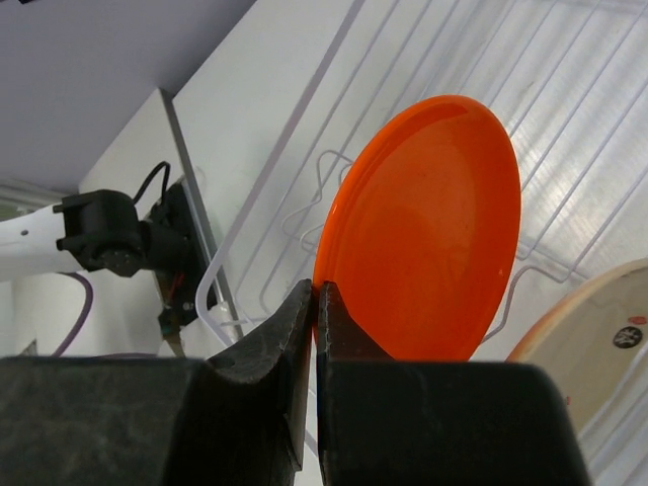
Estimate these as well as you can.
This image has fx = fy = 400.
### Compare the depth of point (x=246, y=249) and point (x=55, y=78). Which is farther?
point (x=55, y=78)

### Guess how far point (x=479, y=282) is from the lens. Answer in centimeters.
21.5 cm

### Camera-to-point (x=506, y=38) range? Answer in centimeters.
33.9 cm

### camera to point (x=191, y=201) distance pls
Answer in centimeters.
54.0 cm

